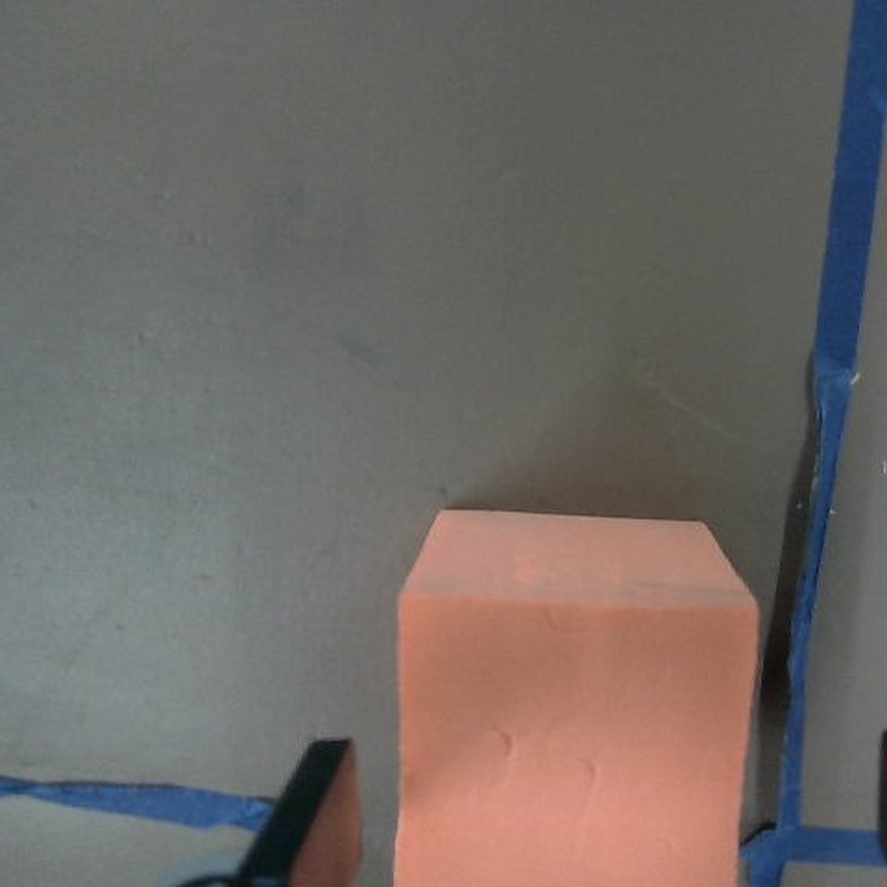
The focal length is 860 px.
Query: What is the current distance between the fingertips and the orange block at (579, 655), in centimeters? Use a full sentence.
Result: Measured at the fingertips, my distance to the orange block at (579, 655) is 3.0 cm.
